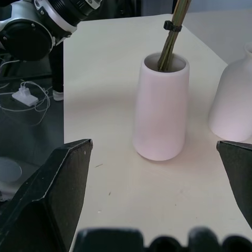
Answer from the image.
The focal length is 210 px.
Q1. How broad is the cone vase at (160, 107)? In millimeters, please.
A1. Probably around 66 millimeters.

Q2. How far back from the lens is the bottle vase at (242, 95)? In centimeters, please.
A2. The bottle vase at (242, 95) sits about 27.6 centimeters away.

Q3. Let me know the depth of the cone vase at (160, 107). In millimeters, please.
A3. Looks like 244 millimeters.

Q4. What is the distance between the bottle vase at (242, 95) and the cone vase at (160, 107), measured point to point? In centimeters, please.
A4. Around 11.9 centimeters.

